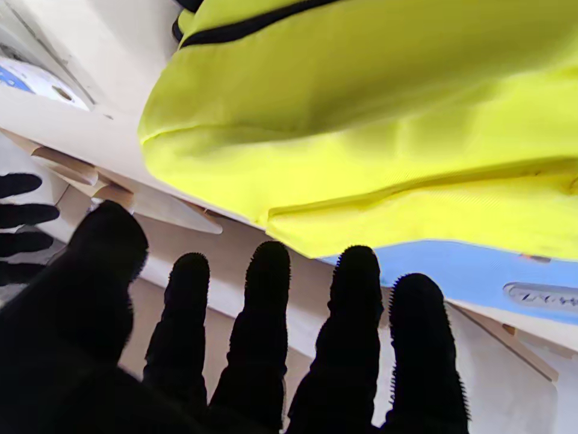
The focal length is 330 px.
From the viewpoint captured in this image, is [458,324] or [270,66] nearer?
[270,66]

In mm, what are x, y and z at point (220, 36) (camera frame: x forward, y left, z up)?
(166, 35, 92)

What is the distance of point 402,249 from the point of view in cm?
29.9

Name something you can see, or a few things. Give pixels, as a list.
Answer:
- bag [395,150]
- small grey label [563,299]

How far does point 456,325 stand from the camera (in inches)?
22.68

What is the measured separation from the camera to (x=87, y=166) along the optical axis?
2.538 ft

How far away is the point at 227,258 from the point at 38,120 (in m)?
0.48

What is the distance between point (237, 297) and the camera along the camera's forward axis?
0.60 meters

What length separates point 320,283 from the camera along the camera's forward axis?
58.2 cm

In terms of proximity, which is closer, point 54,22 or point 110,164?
point 54,22

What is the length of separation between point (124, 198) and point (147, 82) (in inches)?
19.15

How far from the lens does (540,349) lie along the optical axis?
0.57 m

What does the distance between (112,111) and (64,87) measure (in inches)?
2.32

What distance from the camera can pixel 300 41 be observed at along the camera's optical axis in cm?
15.0

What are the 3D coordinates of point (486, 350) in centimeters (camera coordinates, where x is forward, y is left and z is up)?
(56.3, -31.7, -21.6)

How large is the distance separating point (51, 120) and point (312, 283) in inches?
22.32

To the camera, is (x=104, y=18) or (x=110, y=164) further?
(x=110, y=164)

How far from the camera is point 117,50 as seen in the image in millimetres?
277
